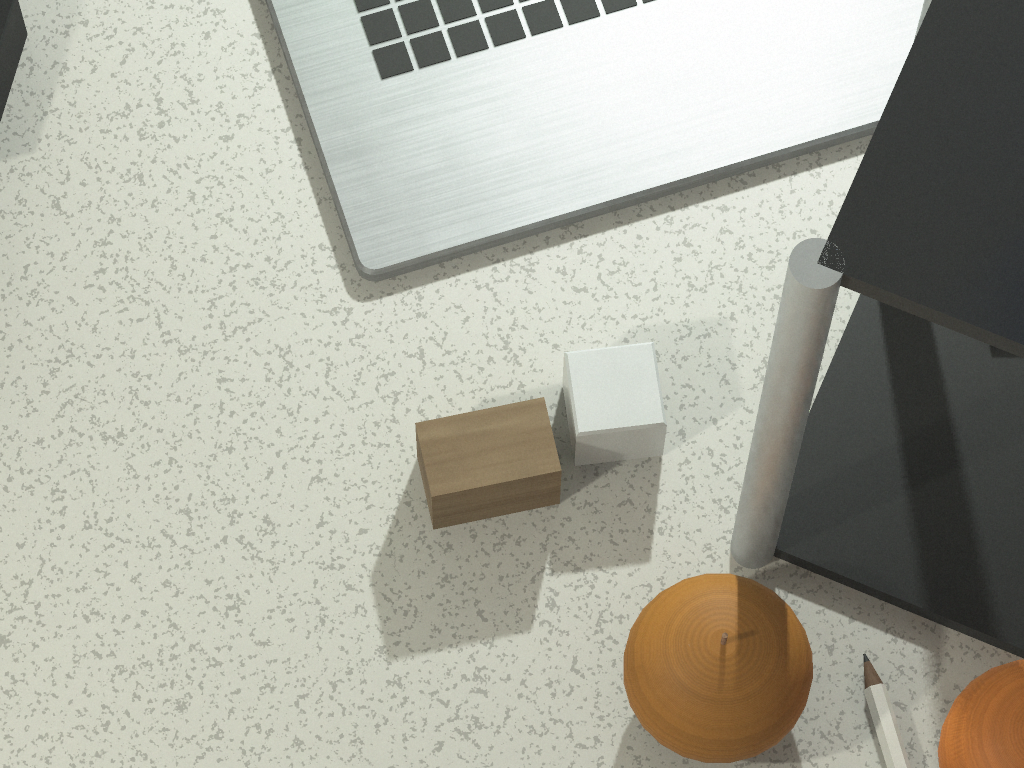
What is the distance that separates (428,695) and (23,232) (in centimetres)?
30.0

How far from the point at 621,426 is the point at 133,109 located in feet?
0.97

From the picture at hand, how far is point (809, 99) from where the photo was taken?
1608 mm

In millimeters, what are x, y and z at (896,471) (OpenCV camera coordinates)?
(177, 40, 1539)

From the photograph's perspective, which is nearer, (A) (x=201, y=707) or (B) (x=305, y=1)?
(A) (x=201, y=707)

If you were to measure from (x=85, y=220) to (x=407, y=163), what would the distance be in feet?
0.51

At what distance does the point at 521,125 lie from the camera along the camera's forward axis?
63.08 inches

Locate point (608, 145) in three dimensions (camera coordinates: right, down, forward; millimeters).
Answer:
(46, -114, 1599)

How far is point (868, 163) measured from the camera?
124.9 cm

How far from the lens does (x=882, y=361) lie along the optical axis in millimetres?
1559

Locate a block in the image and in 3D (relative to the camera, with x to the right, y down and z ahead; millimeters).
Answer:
(488,463), at (-11, 36, 1504)

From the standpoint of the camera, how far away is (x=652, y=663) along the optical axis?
57.01 inches

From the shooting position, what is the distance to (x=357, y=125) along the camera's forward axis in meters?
1.60

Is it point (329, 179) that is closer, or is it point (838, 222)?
point (838, 222)

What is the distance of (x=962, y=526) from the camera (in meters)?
1.53

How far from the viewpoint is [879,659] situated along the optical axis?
1518mm

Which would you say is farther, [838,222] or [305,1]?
[305,1]

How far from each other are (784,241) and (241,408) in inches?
10.63
